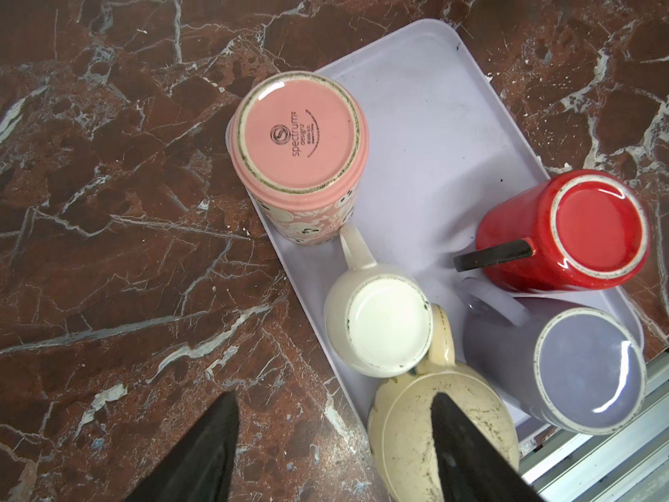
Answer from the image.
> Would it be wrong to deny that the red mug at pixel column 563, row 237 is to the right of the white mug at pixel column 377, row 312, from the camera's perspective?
yes
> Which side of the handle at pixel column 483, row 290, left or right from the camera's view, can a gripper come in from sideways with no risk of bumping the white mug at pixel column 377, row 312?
right
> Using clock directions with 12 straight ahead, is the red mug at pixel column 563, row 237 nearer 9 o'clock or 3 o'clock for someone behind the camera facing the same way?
3 o'clock
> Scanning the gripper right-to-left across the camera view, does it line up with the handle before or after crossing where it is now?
before
